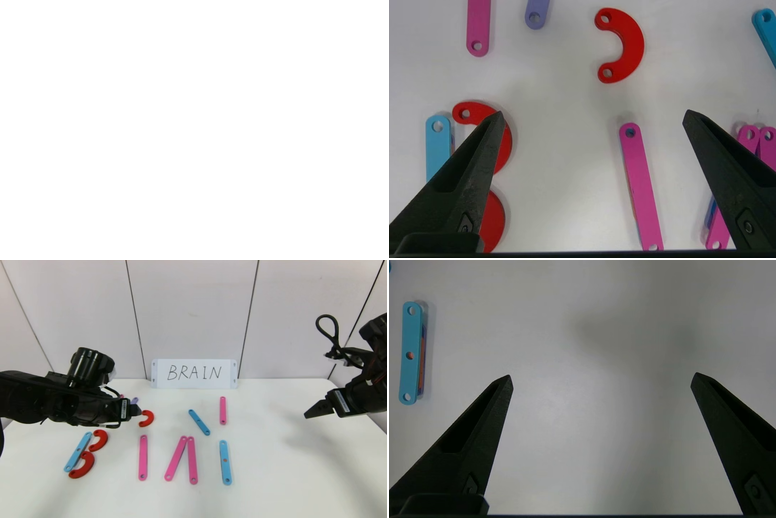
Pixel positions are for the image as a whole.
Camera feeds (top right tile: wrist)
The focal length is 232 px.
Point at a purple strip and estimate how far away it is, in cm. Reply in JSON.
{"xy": [536, 13], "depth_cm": 20.7}
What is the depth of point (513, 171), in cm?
21.3
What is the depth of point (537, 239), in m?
0.216
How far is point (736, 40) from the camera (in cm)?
22.8
